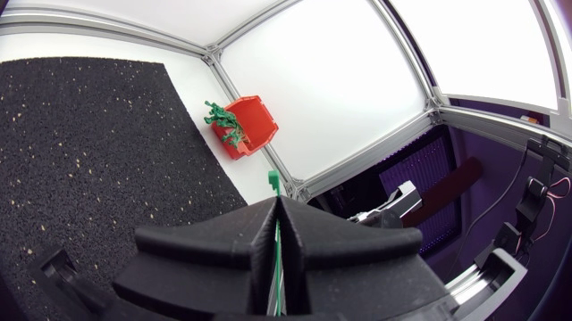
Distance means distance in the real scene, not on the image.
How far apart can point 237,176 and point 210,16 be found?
53.9cm

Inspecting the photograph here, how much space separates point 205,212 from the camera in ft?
1.14

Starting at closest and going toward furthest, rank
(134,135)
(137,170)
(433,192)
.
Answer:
(137,170), (134,135), (433,192)

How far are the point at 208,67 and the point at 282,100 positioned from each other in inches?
13.61

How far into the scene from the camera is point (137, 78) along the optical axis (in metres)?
0.33

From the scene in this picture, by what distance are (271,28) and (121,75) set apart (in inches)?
24.83

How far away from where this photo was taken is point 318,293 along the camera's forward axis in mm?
30

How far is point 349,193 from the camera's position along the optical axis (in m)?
2.11

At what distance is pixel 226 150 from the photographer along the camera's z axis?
571mm

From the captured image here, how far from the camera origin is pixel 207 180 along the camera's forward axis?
40.6cm

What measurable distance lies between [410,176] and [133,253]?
304.8 centimetres

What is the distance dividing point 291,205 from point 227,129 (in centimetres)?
46.8

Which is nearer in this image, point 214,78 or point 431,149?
point 214,78

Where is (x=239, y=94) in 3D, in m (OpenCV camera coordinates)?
(-0.158, -0.213, 0.824)

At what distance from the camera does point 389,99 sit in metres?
0.74

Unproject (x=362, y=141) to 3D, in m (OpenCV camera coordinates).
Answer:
(0.358, -0.017, 0.803)

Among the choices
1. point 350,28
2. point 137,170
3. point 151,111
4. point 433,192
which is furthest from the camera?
point 433,192

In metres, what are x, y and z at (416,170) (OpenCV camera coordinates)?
(1.974, 0.359, 2.368)

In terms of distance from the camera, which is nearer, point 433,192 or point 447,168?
point 433,192

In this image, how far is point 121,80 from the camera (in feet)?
0.94

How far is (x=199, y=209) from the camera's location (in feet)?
1.11

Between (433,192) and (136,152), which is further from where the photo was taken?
(433,192)

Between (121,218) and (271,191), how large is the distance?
0.55 m
